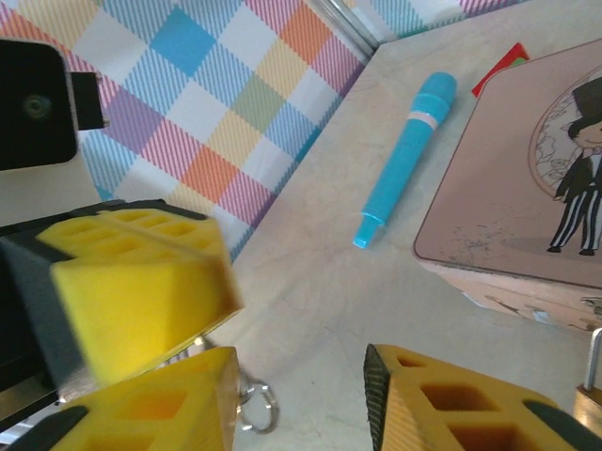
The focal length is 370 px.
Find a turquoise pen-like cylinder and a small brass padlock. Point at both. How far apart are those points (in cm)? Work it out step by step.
Turquoise pen-like cylinder: pixel (434, 101), depth ≈ 44.0 cm
Small brass padlock: pixel (584, 408), depth ≈ 20.5 cm
Gap across the image ≈ 25.2 cm
Depth gap = 44.0 - 20.5 = 23.5 cm
Distance = √(gap across the image² + depth gap²) = √(25.2² + 23.5²) = 34.5 cm
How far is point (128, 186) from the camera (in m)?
0.699
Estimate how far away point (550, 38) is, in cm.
39.6
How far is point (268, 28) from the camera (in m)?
0.723
